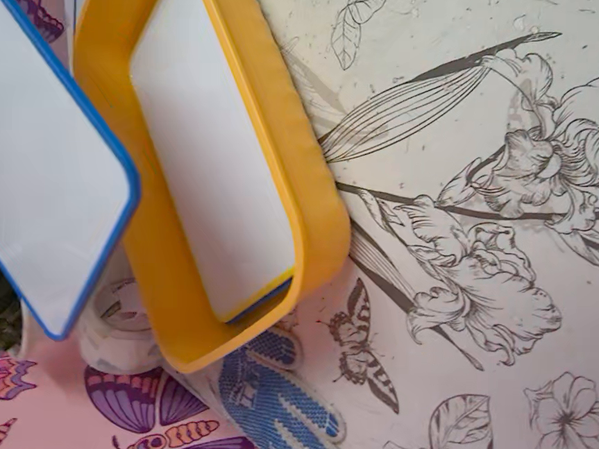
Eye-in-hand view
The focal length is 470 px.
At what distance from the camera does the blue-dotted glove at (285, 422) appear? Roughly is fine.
453 millimeters
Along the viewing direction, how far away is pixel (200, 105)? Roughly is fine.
458 millimeters
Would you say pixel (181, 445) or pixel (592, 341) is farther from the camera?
Pixel (181, 445)
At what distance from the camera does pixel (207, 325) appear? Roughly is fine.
481 millimeters
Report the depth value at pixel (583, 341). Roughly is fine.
247 millimeters
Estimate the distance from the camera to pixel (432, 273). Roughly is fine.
313 millimeters
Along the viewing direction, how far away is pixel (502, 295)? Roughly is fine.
278 millimeters
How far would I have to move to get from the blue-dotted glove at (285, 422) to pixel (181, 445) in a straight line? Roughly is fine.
148 millimeters
